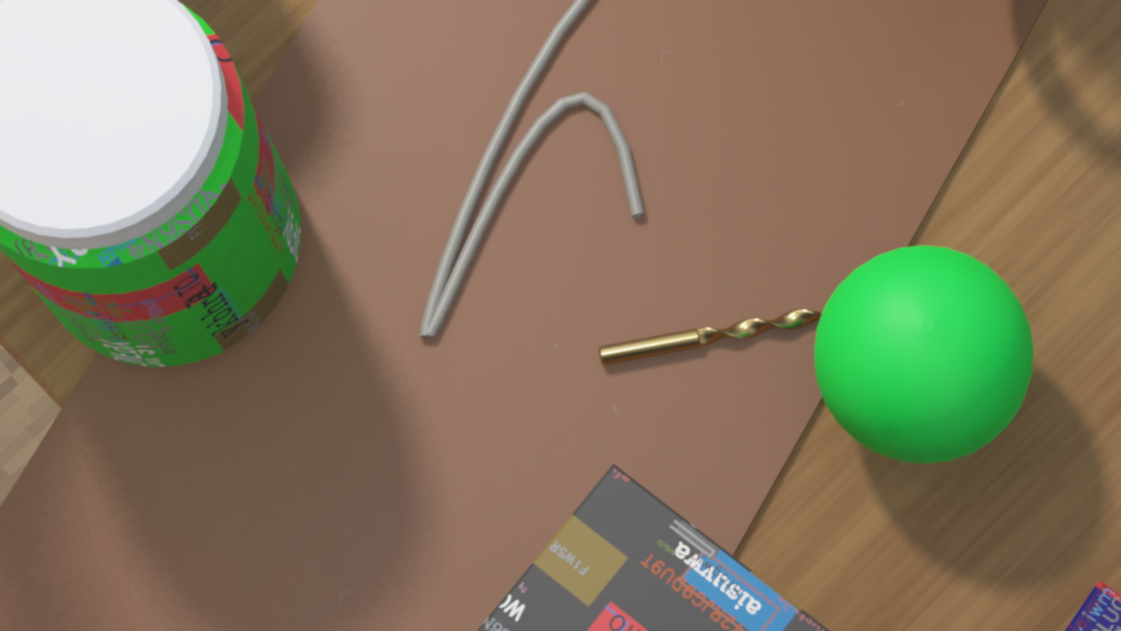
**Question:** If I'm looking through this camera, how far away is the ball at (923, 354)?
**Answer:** Measured from the camera, the ball at (923, 354) is 90.2 centimeters away.

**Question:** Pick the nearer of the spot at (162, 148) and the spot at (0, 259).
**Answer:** Weighing the spot at (162, 148) against the spot at (0, 259) for camera distance, the nearer is the spot at (162, 148).

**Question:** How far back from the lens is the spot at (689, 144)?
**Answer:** Measured from the camera, the spot at (689, 144) is 99.5 centimeters away.

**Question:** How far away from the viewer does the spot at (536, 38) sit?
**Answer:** The spot at (536, 38) is at a depth of 100.9 centimeters.

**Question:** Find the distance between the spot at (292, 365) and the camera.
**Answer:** The camera sees the spot at (292, 365) at a depth of 98.4 centimeters.

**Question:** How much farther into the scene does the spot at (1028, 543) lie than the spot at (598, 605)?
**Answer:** From the viewpoint, the spot at (1028, 543) is farther than the spot at (598, 605) by approximately 16.7 centimeters.

